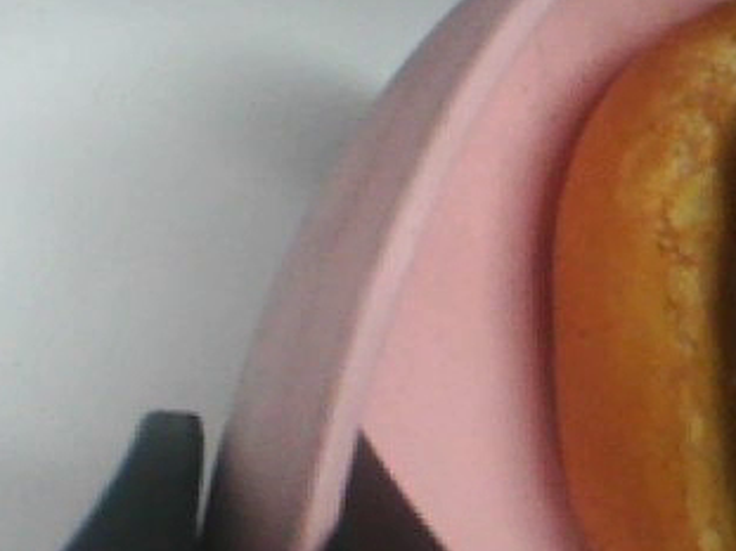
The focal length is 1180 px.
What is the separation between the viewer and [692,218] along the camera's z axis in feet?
0.410

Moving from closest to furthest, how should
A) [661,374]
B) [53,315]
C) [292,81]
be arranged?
[661,374] < [53,315] < [292,81]

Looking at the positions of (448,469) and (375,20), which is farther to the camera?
(375,20)

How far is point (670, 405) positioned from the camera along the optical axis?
0.403ft

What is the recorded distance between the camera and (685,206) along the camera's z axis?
0.410 feet

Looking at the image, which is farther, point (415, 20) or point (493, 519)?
point (415, 20)

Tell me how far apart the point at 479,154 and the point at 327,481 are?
0.055 metres

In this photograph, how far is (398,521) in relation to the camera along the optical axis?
3.82 inches

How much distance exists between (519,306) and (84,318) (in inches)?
4.19

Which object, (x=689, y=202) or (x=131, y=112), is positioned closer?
(x=689, y=202)

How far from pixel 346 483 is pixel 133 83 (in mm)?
141

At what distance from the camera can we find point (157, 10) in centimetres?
22.6

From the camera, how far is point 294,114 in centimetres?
25.5

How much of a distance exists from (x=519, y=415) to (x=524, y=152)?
0.098 ft

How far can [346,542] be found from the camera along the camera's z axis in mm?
94

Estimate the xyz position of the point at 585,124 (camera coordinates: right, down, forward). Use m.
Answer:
(0.026, -0.018, 0.143)

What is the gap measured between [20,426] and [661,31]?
0.129 m

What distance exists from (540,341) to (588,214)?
0.016 meters

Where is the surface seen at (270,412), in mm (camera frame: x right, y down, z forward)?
(-8, 11, 97)

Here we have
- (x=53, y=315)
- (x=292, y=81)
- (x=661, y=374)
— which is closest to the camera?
(x=661, y=374)

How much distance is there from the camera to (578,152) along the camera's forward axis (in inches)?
5.49

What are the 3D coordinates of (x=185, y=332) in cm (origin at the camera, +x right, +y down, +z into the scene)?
(-3.6, 1.1, 23.5)

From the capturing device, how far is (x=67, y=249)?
215mm
